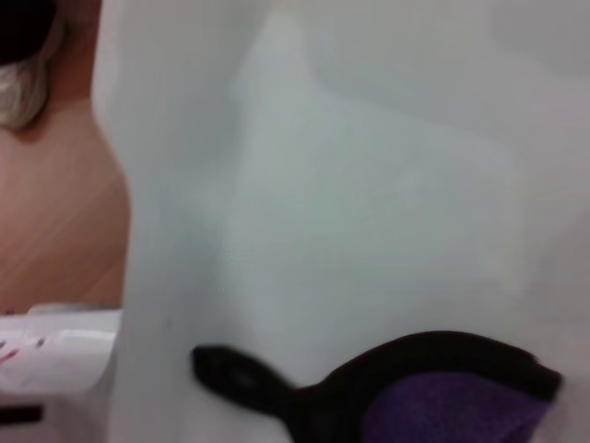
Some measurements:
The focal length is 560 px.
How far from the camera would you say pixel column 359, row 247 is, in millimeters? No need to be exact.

228

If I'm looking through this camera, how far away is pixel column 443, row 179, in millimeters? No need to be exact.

230

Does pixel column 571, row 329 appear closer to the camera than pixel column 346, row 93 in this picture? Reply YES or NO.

YES

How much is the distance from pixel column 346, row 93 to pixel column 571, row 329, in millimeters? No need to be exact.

131

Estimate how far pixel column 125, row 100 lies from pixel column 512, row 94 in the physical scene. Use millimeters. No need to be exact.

171

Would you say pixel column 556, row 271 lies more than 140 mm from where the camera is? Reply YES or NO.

YES

